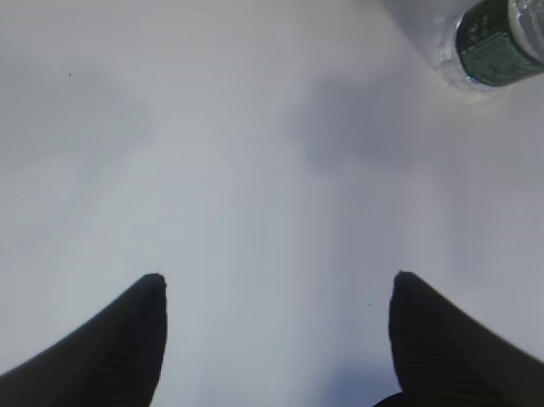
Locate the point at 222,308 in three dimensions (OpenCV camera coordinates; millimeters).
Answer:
(-35, 74, 307)

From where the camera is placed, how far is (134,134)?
0.29 m

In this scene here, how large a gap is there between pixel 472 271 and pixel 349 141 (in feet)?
0.44

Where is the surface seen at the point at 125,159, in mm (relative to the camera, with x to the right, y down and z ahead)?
(-100, -30, 294)

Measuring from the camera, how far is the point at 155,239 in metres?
0.30

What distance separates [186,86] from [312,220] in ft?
0.42

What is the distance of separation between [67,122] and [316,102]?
0.560 feet

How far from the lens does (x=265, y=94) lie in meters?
0.30

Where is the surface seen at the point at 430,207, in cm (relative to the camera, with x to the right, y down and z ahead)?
(11.7, 0.2, 32.1)

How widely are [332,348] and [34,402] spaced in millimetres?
276

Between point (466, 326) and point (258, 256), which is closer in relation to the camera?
point (466, 326)

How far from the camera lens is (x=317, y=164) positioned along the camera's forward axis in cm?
31.0

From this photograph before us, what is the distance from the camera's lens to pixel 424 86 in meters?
0.32

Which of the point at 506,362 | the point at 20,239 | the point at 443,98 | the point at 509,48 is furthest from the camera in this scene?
the point at 443,98

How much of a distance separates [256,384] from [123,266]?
12.5 centimetres

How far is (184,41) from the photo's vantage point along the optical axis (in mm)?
295

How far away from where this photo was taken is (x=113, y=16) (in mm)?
289

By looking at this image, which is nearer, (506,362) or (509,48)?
(506,362)

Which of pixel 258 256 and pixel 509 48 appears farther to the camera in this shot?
pixel 258 256

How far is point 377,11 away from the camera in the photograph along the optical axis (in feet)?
1.01

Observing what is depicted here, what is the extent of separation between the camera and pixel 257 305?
0.31 metres

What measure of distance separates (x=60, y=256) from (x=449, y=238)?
0.905ft

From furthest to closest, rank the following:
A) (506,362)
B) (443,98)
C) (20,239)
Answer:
1. (443,98)
2. (20,239)
3. (506,362)
